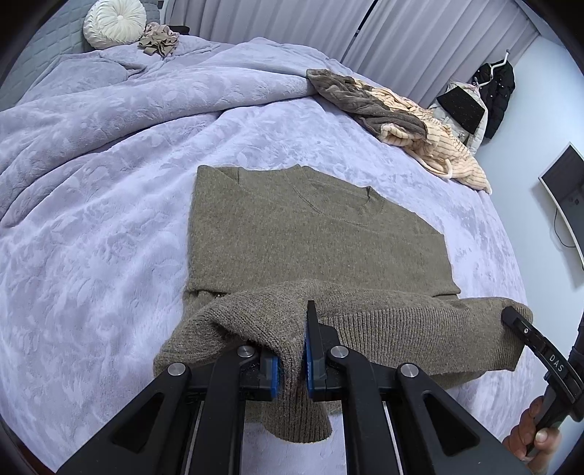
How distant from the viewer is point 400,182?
1.425 ft

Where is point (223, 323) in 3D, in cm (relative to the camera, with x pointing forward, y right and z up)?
(9.9, -3.3, -3.5)

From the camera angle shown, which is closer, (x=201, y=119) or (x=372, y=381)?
(x=372, y=381)

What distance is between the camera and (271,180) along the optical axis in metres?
0.319

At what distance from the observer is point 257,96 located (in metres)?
0.423

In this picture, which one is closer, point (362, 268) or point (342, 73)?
point (362, 268)

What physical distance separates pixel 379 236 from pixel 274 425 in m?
0.298

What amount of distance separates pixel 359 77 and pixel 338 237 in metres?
1.174

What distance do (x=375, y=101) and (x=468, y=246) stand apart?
0.580 metres

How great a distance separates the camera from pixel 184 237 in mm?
234

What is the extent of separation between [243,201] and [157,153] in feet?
0.563

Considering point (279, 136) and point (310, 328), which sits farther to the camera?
point (279, 136)

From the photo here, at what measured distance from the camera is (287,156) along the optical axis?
36.1 centimetres

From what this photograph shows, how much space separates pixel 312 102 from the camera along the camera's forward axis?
1.750 ft

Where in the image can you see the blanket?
[91,219]

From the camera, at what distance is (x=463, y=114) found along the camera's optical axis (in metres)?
1.127

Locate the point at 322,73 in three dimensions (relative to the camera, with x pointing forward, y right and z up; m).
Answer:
(0.537, 0.090, 0.538)

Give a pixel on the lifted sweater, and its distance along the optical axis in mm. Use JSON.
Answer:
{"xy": [321, 234], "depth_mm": 296}

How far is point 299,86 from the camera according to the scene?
502 millimetres
